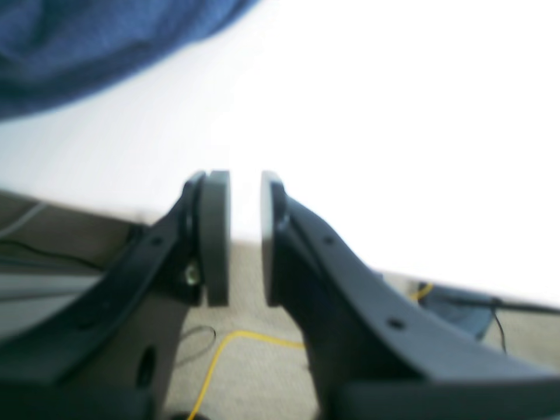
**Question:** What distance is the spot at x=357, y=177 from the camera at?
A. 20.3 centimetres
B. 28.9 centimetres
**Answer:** A.

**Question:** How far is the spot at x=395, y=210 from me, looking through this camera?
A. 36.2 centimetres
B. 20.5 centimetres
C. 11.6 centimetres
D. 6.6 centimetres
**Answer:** B.

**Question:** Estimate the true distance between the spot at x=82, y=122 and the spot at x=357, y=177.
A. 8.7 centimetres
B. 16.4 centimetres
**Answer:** B.

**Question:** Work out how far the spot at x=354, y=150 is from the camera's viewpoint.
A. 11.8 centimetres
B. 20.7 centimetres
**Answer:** B.

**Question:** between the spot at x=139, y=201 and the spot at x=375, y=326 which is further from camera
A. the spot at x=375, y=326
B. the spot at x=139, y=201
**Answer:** B.

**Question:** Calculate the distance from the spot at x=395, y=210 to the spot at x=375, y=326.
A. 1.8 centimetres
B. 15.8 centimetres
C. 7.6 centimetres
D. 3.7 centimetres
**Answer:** B.

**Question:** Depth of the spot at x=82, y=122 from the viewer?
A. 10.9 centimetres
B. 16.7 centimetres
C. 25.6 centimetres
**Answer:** B.

